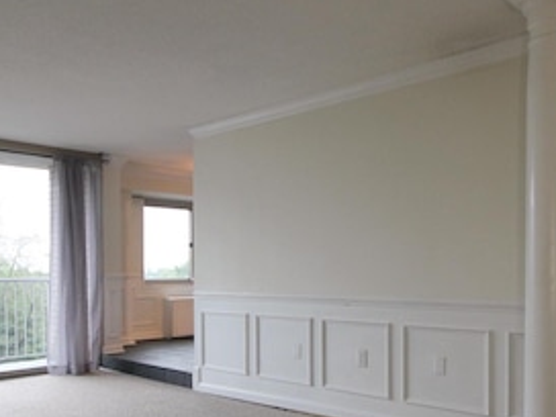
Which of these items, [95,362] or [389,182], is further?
[95,362]

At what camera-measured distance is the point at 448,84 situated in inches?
152

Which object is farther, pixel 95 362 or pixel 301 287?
pixel 95 362

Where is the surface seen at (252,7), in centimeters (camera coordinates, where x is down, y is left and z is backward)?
(-100, 12, -319)

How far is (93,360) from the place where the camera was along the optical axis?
6.41 meters

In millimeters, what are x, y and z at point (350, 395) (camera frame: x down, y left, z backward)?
(1387, -538, -4210)

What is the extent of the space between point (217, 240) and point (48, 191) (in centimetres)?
230

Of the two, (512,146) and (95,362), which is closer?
(512,146)

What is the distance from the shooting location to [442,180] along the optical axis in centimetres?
384

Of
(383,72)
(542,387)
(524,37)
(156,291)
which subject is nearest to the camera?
(542,387)

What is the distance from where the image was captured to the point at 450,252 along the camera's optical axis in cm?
374

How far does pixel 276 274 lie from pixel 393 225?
120 centimetres

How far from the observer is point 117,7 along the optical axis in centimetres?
320

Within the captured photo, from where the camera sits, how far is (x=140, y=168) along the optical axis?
7797 millimetres

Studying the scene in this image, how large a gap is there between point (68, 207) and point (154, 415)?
9.53 ft

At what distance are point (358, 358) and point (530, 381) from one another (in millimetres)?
1638

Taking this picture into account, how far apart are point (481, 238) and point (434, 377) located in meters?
0.95

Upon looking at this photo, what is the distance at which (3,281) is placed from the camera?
628 cm

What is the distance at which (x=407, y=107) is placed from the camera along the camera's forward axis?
408cm

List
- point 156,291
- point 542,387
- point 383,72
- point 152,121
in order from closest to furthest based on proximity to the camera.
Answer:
point 542,387
point 383,72
point 152,121
point 156,291

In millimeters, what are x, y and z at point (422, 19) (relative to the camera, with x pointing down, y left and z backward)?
(-985, -774, -3314)

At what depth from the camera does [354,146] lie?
438 centimetres

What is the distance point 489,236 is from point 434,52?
118cm
